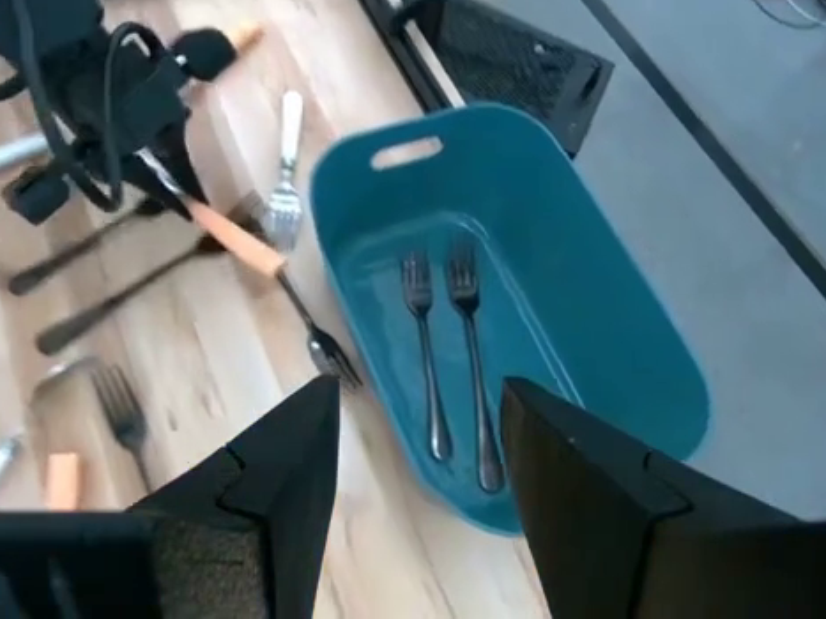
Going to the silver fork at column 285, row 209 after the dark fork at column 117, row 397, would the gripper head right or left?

Right

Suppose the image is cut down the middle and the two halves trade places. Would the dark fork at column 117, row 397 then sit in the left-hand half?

No

